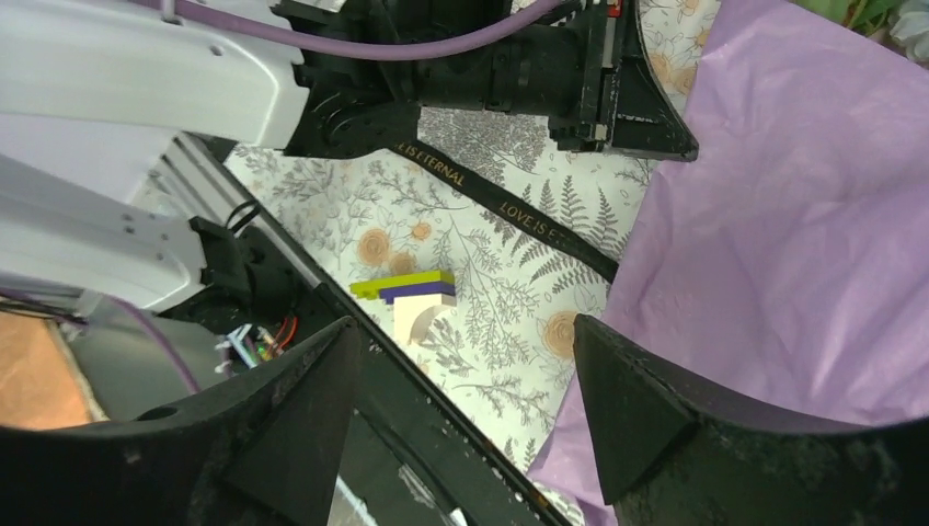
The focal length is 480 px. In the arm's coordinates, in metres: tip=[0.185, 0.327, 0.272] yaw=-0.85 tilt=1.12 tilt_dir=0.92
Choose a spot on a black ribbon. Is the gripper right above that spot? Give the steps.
Black ribbon: pixel (514, 210)
Going straight down, the gripper lands at: (593, 350)
Gap right in the picture ≈ -0.064 m
Gap up in the picture ≈ 0.127 m
Picture right, in the arm's axes = (cos(yaw), sin(yaw)) = (cos(-0.85), sin(-0.85)) = (0.660, -0.751)
Picture up, in the arm's axes = (-sin(yaw), cos(yaw)) = (0.751, 0.660)
Move = gap right × picture right + gap up × picture up = -0.064 × (0.660, -0.751) + 0.127 × (0.751, 0.660) = (0.053, 0.132) m
Goal = tip + move = (0.185, 0.327) + (0.053, 0.132) = (0.238, 0.459) m
Distance to move = √(0.053² + 0.132²) = 0.142 m
Lined up (within 0.02 m)? 0.142 ≥ 0.02, so no
